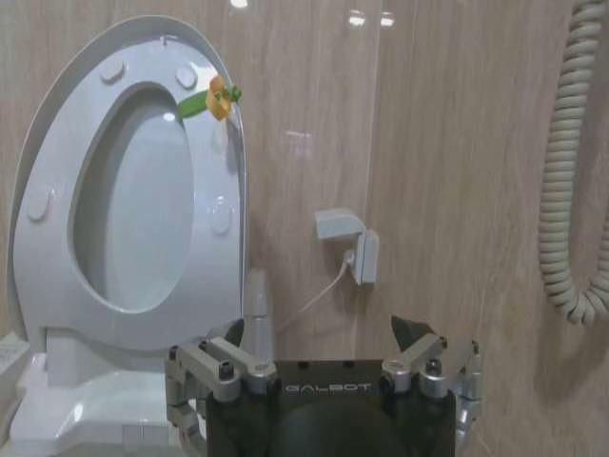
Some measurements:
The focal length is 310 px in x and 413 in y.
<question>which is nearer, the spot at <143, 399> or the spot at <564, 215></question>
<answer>The spot at <564, 215></answer>
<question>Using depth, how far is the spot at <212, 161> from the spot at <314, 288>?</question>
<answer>41.8 cm</answer>
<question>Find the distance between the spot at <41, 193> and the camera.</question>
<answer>49.6 cm</answer>
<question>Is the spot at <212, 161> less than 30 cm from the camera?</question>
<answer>No</answer>
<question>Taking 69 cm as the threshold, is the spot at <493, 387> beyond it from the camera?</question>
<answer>No</answer>
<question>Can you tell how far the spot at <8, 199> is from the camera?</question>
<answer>79.3 cm</answer>
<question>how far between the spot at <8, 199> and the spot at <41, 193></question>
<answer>45.4 cm</answer>
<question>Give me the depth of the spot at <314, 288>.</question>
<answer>84.2 cm</answer>
